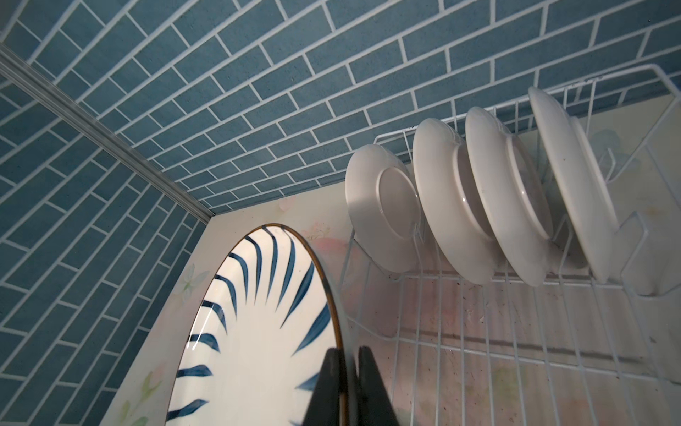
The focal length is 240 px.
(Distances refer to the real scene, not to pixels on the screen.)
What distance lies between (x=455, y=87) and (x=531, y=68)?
0.11 meters

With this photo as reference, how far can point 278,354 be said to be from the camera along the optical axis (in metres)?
0.14

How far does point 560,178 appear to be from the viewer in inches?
7.38

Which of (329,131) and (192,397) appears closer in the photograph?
(192,397)

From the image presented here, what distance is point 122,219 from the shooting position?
2.041 ft

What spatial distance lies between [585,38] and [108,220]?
100.3cm

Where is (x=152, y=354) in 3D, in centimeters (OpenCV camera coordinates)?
(-44.2, 27.8, 54.3)

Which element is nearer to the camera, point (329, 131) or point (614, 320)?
point (614, 320)

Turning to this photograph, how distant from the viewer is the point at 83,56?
46.9 centimetres

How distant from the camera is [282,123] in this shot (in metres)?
0.52

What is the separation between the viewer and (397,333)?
329 mm

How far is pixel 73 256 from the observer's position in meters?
0.54

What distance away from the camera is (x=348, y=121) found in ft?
1.63

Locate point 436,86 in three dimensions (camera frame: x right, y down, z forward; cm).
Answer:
(16.0, -22.7, 42.4)

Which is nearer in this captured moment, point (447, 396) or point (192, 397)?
point (192, 397)

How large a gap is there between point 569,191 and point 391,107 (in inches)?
13.63

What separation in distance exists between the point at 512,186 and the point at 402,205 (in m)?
0.15
